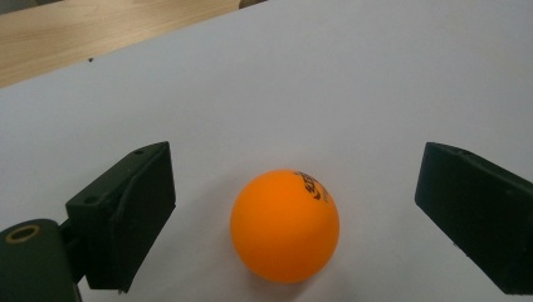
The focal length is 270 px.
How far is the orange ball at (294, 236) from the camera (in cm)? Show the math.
True size ≈ 3.9 cm
Edges: (245, 186), (323, 265)
Size in pixels = √((323 - 245)² + (265 - 186)²) = 111 px
Depth = focal length × true size / size in pixels = 270 × 3.9 / 111 = 9.5 cm
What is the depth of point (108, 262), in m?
0.064
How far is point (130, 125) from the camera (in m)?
0.143
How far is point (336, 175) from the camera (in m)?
0.142
